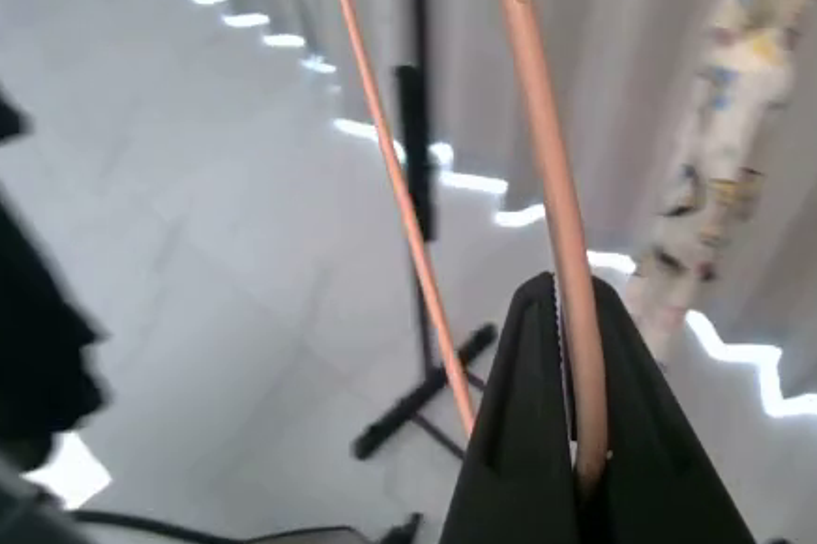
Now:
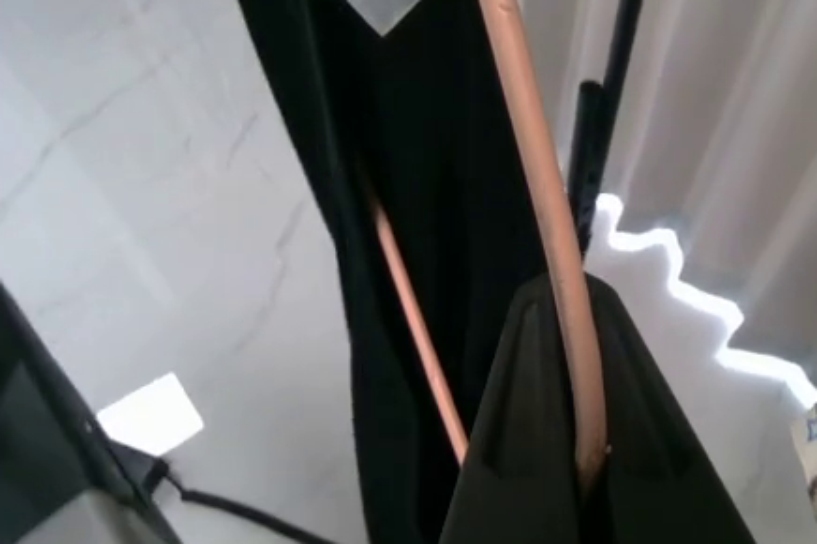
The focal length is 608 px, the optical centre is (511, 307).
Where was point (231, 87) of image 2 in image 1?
[93, 111]
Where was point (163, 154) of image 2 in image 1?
[23, 181]
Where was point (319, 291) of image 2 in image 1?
[198, 302]
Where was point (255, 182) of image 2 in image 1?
[125, 202]
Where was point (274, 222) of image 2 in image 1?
[147, 239]
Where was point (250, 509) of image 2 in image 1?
[139, 518]
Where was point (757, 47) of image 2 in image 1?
[580, 41]
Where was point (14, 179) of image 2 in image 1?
out of view
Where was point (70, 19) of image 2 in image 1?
out of view
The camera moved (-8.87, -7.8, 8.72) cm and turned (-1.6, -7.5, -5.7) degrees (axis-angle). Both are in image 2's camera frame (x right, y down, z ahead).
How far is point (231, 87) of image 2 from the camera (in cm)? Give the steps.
Match in image 1: (93, 111)
Lens distortion: too large to triangulate
Estimated depth ≈ 170.8 cm
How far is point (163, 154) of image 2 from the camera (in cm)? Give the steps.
Match in image 1: (23, 181)
Lens distortion: too large to triangulate
Estimated depth ≈ 156.8 cm
